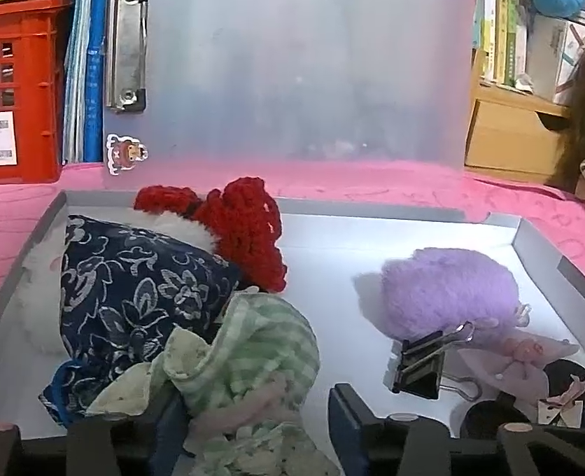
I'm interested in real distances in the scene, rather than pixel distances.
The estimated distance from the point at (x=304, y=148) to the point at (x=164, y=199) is 19.7 cm.
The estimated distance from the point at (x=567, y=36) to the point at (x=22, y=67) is 52.8 cm.
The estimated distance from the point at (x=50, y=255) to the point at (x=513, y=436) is 21.1 cm.
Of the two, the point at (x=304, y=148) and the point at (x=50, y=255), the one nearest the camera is the point at (x=50, y=255).
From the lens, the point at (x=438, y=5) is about 42.3 cm away.
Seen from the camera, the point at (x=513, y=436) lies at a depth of 8.9 cm.
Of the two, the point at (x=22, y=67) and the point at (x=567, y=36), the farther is the point at (x=567, y=36).
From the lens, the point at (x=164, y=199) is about 26.3 cm away.
